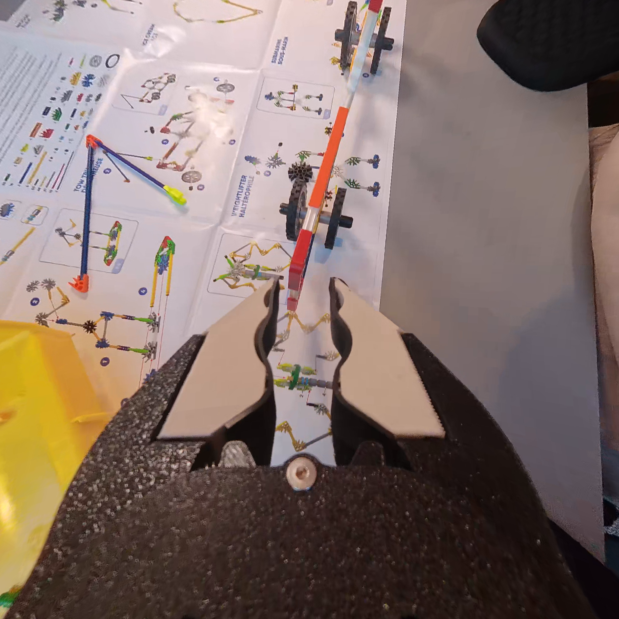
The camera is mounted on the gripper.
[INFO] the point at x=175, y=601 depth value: 3.8 cm.
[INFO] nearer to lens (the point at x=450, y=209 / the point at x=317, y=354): The point at x=317, y=354.
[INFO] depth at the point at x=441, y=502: 4.8 cm.
